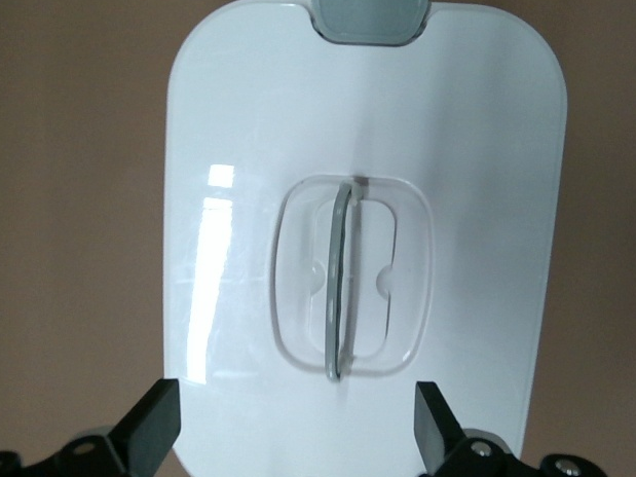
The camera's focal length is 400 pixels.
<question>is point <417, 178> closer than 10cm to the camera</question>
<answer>no</answer>
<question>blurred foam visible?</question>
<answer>no</answer>
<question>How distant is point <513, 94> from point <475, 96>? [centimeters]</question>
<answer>2.2cm</answer>
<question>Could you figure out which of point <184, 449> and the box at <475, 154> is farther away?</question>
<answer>point <184, 449></answer>
